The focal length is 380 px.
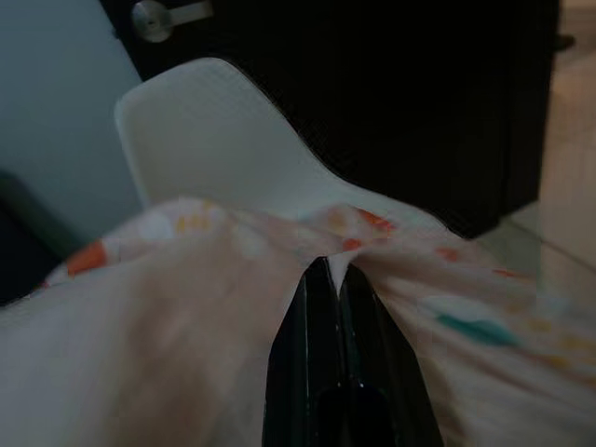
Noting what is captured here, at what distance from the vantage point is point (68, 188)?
83.5 centimetres

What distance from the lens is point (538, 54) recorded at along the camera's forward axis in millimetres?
922

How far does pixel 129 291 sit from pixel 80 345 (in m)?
0.02

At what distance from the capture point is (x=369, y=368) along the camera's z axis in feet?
0.23

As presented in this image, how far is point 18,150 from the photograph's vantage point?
0.79m

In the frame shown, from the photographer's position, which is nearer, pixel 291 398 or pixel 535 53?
pixel 291 398

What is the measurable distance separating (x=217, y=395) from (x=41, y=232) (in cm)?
95.8

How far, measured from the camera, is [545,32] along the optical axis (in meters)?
0.90

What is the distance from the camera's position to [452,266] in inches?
4.72

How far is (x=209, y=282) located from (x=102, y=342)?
0.148 feet

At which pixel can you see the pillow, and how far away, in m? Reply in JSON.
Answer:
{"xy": [186, 278], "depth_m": 0.122}

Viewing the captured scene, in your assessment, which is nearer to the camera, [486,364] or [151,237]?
[486,364]

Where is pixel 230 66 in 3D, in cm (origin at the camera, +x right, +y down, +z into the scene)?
(-13.0, -29.1, 71.8)

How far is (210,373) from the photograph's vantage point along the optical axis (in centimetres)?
9.1

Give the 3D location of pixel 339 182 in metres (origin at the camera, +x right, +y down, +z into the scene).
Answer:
(0.088, -0.080, 0.815)

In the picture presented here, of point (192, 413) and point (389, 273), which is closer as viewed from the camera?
point (192, 413)

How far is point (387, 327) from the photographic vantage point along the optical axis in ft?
0.27

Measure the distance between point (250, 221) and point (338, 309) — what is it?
0.258ft
